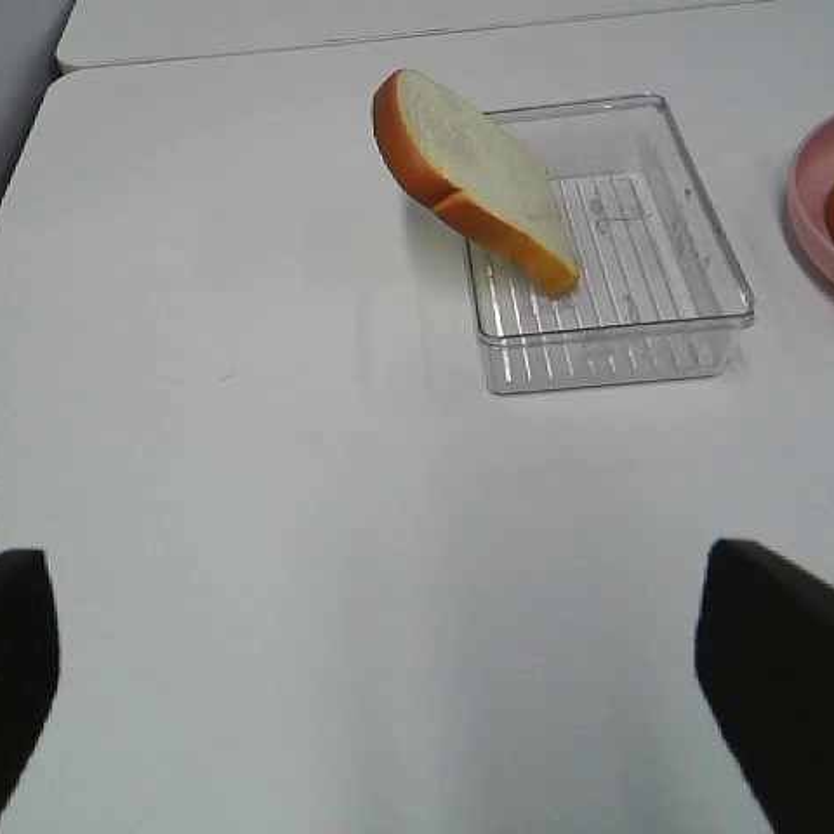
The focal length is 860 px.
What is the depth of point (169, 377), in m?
0.475
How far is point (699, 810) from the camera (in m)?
0.314
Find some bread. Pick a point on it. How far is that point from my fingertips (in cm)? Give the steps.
Where the fingertips would meet: at (374, 604), depth: about 12.1 cm
Bread: at (450, 157), depth: about 44.2 cm
Ahead = object depth - fingertip depth = 44.2 - 12.1 = 32.1 cm
Right of the fingertips: about 3.9 cm
Down from the fingertips: about -14.6 cm
Straight-line distance = sqrt(ahead^2 + right^2 + down^2) = sqrt(32.1^2 + 3.9^2 + (-14.6)^2) = 35.5 cm
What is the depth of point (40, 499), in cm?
43.0
